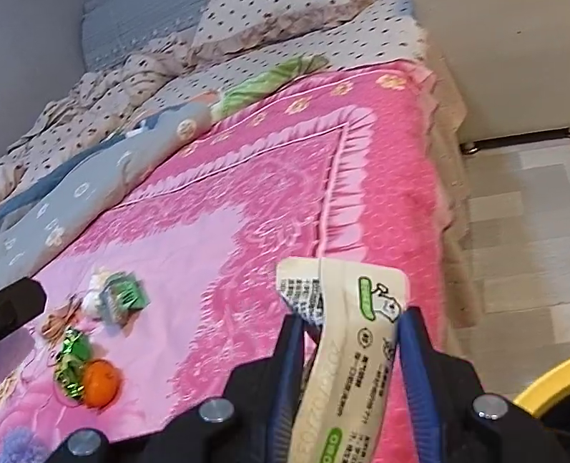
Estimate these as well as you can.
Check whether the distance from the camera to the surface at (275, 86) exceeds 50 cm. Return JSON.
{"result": true}
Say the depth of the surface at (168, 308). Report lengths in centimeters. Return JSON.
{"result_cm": 49.5}
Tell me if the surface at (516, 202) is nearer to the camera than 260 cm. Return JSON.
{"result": true}
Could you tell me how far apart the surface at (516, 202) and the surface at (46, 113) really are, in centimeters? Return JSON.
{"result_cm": 202.7}
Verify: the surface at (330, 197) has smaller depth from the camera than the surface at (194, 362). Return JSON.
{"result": false}
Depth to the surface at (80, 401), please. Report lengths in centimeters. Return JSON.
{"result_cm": 43.3}
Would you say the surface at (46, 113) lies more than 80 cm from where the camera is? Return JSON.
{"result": true}
